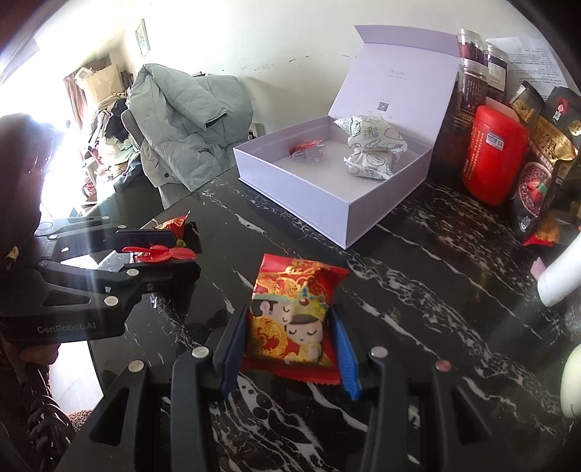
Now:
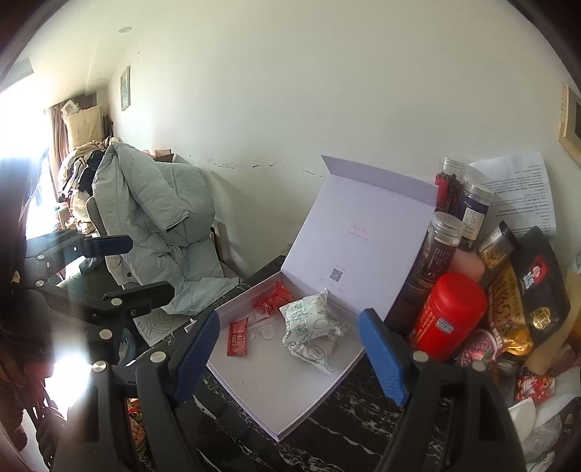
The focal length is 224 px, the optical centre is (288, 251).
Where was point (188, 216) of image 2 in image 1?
[227, 113]
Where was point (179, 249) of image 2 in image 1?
[218, 148]
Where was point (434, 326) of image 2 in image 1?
[485, 143]
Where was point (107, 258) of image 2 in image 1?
[144, 162]
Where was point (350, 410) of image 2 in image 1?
[422, 223]
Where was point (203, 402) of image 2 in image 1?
[249, 218]
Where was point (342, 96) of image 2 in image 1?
out of view
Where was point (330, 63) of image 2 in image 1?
out of view
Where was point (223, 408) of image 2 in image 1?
[273, 222]
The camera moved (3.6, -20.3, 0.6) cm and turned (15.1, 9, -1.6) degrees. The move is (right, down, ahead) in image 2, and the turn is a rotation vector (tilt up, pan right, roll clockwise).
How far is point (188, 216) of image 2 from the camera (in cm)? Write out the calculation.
Same point in image 1: (227, 113)
Lens distortion: too large to triangulate
Depth ≈ 78.0 cm
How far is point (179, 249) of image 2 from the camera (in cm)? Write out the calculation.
Same point in image 1: (218, 148)
Lens distortion: too large to triangulate
Depth ≈ 81.7 cm
